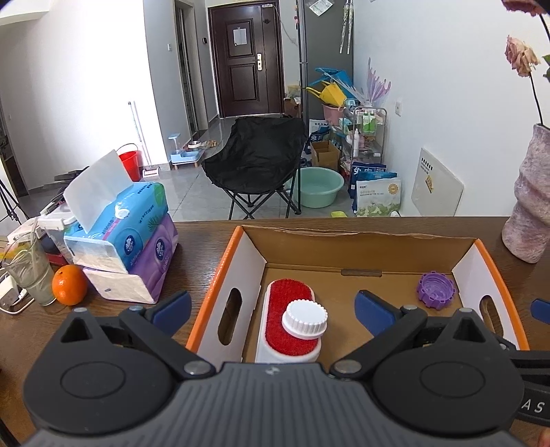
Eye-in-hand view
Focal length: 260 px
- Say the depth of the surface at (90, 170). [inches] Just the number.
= 9.9
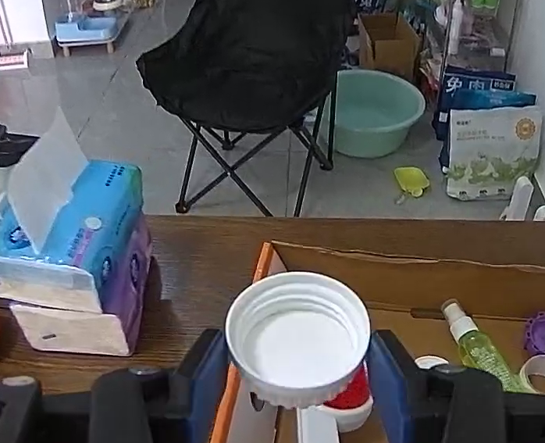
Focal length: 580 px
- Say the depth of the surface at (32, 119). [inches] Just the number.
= 88.5
